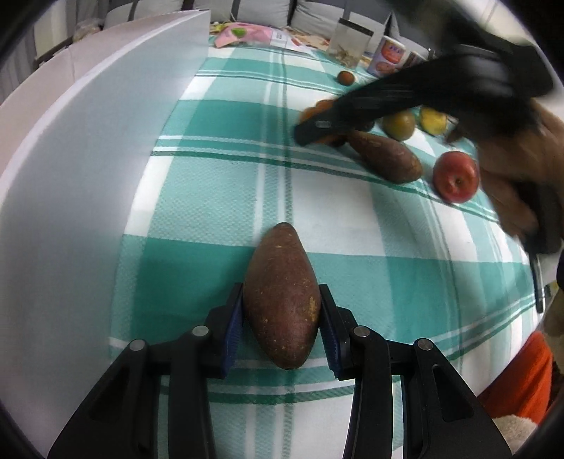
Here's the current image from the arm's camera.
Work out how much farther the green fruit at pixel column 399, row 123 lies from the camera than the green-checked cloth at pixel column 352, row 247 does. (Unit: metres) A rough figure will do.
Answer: 0.07 m
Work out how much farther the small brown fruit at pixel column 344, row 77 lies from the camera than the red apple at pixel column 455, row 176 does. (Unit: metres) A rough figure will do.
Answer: 0.10 m
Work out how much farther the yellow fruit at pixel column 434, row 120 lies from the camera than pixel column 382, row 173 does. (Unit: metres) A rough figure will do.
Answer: 0.07 m
